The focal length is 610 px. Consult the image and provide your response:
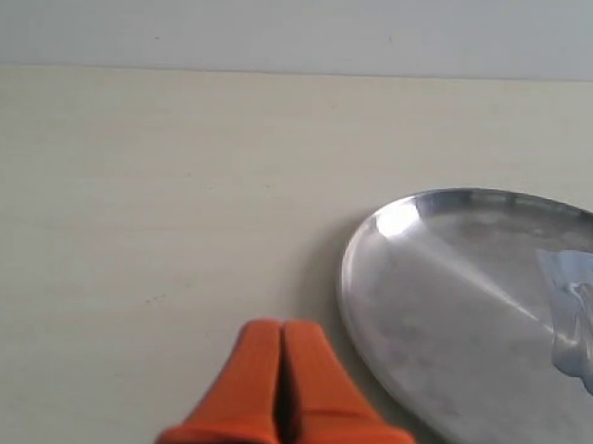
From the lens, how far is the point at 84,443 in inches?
11.11

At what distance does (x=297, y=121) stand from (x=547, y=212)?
22.9 cm

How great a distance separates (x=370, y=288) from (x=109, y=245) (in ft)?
0.558

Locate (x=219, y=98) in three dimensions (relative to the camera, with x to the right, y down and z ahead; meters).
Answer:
(-0.075, -0.120, 0.588)

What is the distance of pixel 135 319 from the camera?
346 millimetres

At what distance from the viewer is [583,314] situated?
39.2 centimetres

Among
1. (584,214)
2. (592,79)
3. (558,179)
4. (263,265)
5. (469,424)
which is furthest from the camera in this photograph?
(592,79)

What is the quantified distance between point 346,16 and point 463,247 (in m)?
0.306

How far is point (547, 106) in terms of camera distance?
657mm

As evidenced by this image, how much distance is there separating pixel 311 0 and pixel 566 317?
387 millimetres

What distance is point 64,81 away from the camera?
581 mm

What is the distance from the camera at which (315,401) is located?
8.8 centimetres

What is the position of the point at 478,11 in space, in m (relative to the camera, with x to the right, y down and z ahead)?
(0.191, -0.221, 0.645)

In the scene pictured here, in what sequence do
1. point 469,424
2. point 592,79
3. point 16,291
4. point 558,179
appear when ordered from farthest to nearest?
point 592,79
point 558,179
point 16,291
point 469,424

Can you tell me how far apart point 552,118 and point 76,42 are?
486mm

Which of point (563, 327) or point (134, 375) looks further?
point (563, 327)

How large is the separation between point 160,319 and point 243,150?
20.6cm

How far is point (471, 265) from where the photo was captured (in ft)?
1.370

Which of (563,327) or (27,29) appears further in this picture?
(27,29)

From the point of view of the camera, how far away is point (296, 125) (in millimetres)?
562

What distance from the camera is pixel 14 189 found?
0.433m

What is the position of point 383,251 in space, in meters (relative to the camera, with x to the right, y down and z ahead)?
(0.058, 0.020, 0.413)

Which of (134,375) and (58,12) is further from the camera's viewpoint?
(58,12)
